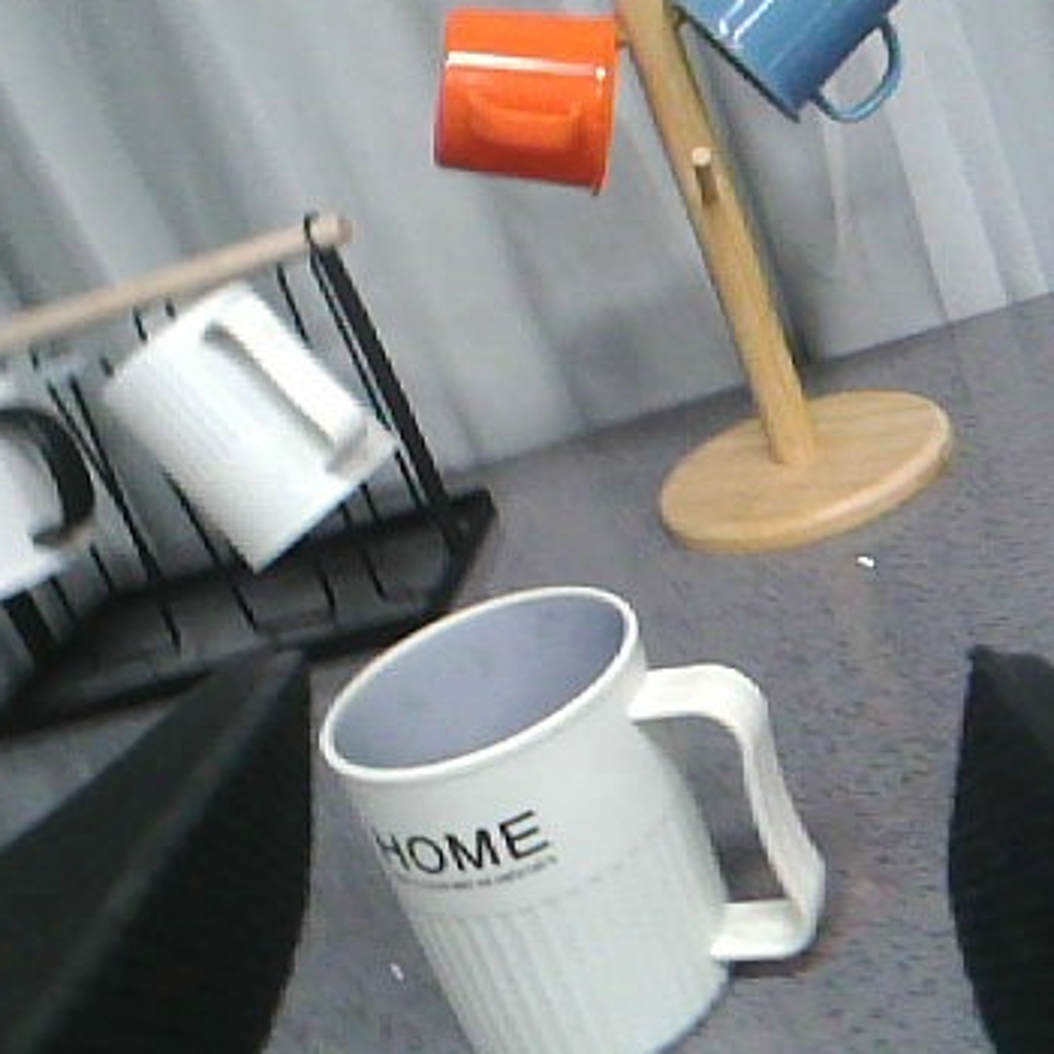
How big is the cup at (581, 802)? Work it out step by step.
Real span: about 12.1 cm
Endpoints: (481, 606), (695, 1024)
Span in pixels = sqrt((695 - 481)^2 + (1024 - 606)^2) = 470 px
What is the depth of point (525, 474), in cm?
79.5
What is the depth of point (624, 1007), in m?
0.361
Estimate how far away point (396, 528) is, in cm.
75.6
